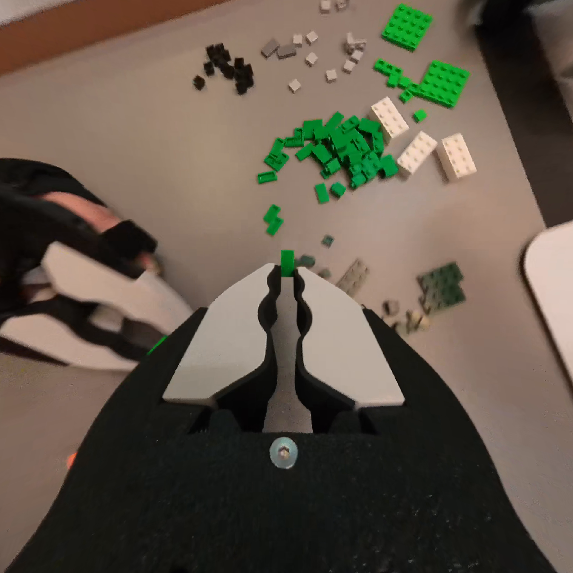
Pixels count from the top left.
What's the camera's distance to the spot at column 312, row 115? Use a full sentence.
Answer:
The distance from the camera to the spot at column 312, row 115 is 210 millimetres.
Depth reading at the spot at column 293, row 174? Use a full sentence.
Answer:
The camera sees the spot at column 293, row 174 at a depth of 208 millimetres.
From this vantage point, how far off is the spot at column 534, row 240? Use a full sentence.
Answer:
Relative to the camera, the spot at column 534, row 240 sits at a depth of 188 millimetres.
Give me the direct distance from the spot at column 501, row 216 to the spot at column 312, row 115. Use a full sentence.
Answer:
A string stretched from the spot at column 501, row 216 to the spot at column 312, row 115 would measure 178 millimetres.
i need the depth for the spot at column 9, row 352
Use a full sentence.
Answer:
From the lens, the spot at column 9, row 352 is about 144 millimetres away.
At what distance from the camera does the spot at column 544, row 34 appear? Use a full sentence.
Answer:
From the lens, the spot at column 544, row 34 is about 202 millimetres away.
